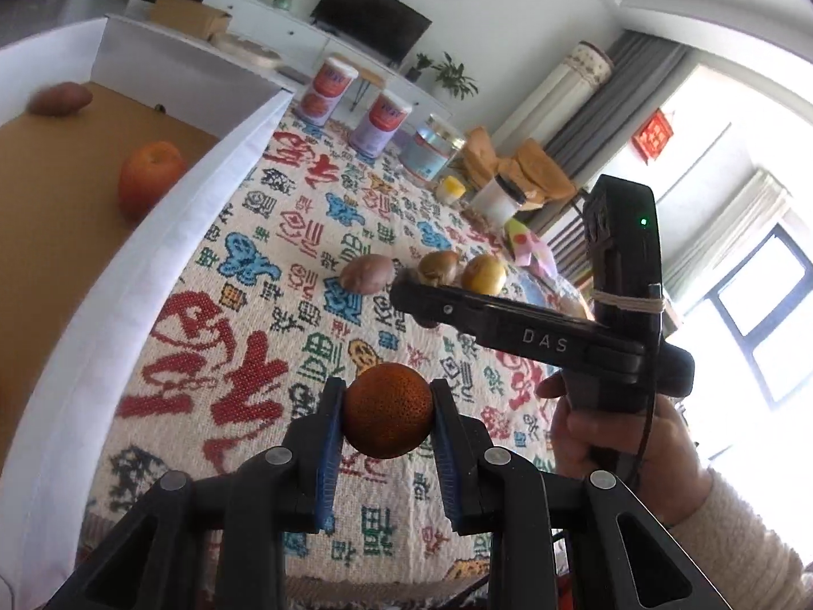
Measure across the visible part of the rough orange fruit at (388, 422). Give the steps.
True span ≈ 3.2 cm
Endpoints: (388, 362), (388, 459)
Span in pixels = 459 - 362 = 97 px
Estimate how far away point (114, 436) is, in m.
0.150
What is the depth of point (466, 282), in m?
0.489
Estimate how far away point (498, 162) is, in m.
2.274
